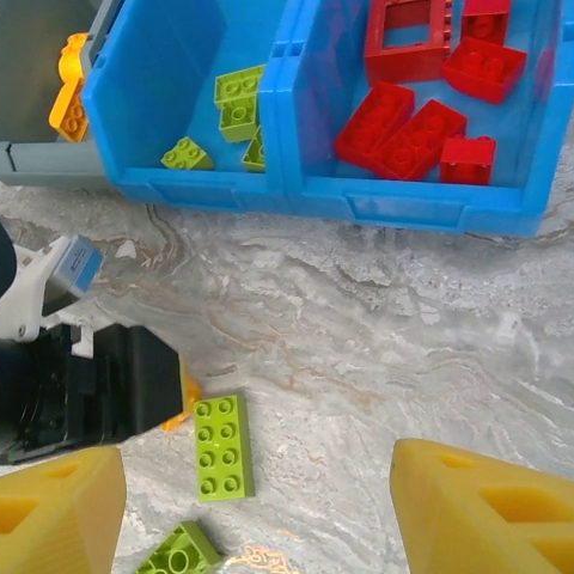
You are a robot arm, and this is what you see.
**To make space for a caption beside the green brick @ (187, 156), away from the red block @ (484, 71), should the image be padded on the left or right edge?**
left

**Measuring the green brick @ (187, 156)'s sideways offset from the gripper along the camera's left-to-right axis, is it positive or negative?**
negative

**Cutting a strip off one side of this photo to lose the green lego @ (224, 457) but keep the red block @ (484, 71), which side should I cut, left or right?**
left

